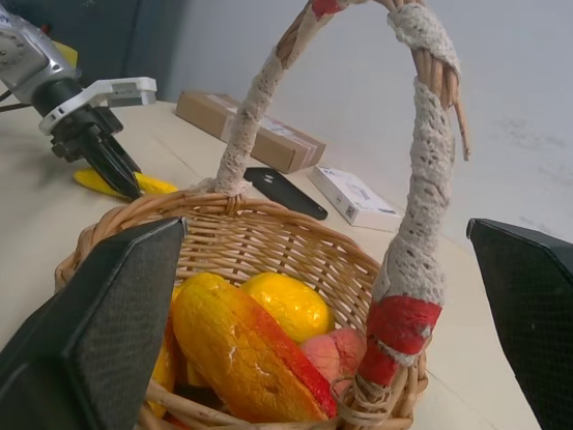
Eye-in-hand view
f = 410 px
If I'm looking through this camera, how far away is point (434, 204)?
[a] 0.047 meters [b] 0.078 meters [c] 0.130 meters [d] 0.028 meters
c
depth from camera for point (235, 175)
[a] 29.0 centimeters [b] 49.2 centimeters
a
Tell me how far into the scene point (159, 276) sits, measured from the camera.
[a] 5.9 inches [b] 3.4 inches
b
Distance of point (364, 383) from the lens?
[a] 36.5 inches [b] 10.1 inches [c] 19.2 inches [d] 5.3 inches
d
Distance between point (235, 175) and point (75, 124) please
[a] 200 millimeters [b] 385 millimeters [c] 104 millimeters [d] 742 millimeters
a
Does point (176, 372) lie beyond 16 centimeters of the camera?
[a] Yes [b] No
a
